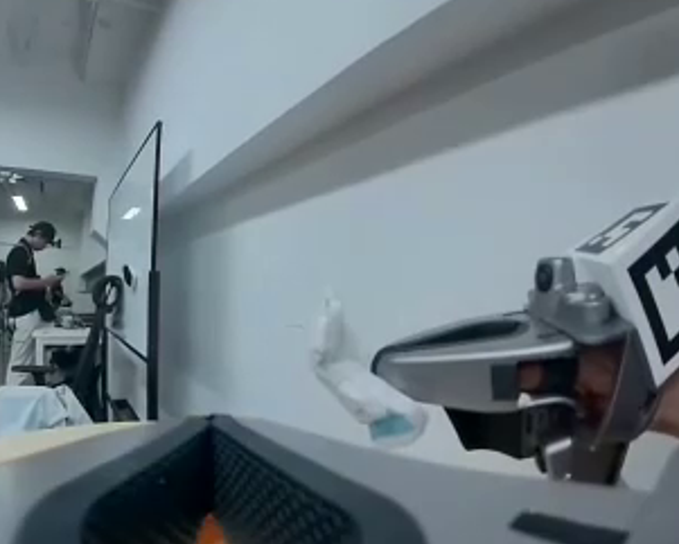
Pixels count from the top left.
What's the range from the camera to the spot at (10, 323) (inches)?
That's 67.1 inches.
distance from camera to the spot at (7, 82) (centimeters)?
Estimated at 185.5 centimeters.
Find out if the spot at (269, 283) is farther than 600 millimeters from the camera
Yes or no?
Yes.
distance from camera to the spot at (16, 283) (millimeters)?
Looks like 1660 millimeters.
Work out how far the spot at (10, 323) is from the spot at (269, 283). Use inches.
About 88.9 inches, straight-line.
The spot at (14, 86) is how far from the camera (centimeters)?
Roughly 191.0 centimeters from the viewpoint.
